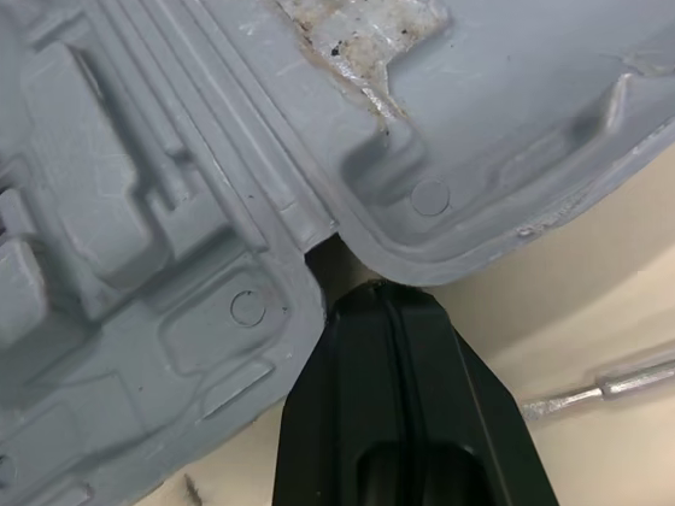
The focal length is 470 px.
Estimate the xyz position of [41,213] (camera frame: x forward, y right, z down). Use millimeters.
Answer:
(112, -71, -9)

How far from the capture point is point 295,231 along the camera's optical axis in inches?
3.52

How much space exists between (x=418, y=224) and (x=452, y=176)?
0.041ft

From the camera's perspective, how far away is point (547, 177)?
8.5 cm

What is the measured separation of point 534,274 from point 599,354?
2.1 centimetres

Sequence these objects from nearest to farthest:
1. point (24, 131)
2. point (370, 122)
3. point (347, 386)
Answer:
point (347, 386)
point (370, 122)
point (24, 131)

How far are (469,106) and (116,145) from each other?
0.258 ft

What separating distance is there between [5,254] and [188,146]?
1.96 inches

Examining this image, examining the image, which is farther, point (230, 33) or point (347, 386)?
point (230, 33)

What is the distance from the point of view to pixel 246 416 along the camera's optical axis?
0.300 feet

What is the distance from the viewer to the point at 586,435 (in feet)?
0.315

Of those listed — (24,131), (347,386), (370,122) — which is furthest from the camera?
(24,131)

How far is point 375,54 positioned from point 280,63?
0.86 inches

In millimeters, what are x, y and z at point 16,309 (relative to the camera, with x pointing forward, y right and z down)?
(102, -71, 12)

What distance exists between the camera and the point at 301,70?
10.1 cm

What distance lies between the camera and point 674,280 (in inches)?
3.86

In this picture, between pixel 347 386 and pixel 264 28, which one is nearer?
pixel 347 386

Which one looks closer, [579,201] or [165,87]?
[579,201]

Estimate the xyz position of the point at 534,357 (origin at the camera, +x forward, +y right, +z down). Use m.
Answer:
(0.100, 0.042, 0.022)

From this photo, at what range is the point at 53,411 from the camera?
110 millimetres

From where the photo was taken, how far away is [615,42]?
0.314ft

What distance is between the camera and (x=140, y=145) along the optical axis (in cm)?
10.9

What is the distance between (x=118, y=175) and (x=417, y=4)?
0.260 feet
